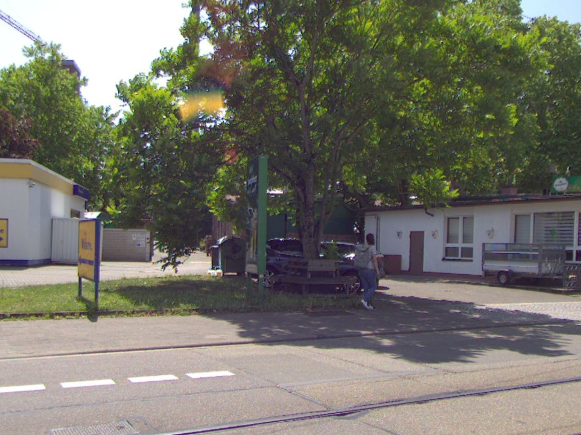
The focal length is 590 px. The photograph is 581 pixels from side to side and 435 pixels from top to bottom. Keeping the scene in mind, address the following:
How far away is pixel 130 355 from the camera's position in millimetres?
7468

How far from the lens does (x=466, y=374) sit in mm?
7086

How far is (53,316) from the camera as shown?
10281 mm

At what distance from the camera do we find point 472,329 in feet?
36.9

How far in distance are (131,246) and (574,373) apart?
33467 mm

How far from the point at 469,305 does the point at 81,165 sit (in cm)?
3701

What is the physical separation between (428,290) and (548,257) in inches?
251

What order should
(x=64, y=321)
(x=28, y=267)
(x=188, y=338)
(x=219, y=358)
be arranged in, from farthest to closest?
(x=28, y=267) → (x=64, y=321) → (x=188, y=338) → (x=219, y=358)

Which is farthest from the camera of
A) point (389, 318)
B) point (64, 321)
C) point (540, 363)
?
point (389, 318)

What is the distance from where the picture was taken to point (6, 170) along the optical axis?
24.9 m

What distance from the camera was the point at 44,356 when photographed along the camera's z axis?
7230 millimetres

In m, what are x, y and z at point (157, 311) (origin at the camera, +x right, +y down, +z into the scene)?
(-2.60, 1.77, 11.32)

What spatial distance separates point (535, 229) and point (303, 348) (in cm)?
1859

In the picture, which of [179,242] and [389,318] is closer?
[389,318]

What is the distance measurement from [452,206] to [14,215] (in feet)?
63.5

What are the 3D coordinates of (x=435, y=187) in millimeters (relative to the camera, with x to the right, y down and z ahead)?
(4164, -820, 17783)

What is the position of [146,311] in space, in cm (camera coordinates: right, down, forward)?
(-283, 176, 1130)

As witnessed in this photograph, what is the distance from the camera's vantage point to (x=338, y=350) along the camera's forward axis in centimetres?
836

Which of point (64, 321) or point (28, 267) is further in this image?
point (28, 267)

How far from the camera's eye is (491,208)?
25.6 metres

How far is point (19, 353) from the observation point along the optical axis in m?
7.47

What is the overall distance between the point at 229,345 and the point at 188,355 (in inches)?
41.9
